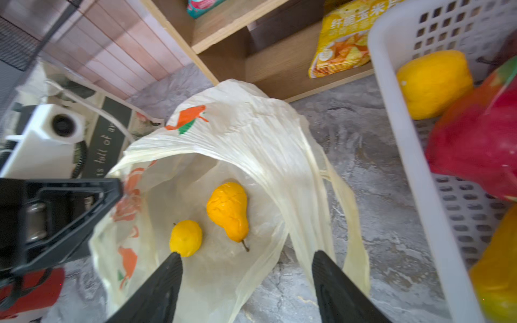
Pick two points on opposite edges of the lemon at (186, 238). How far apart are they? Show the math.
True span ~ 5.3 cm
Edges: (171, 234), (201, 242)
Apparent span = sqrt((201 - 171)**2 + (242 - 234)**2) = 31 px
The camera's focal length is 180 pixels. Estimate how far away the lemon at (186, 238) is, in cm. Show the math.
Distance = focal length * true span / apparent span = 180 * 5.3 / 31 = 30.8 cm
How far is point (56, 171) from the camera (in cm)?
17.9
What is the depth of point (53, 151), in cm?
17.7
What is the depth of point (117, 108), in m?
0.436
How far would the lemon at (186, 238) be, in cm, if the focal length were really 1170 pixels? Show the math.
Distance = focal length * true span / apparent span = 1170 * 5.3 / 31 = 200.0 cm
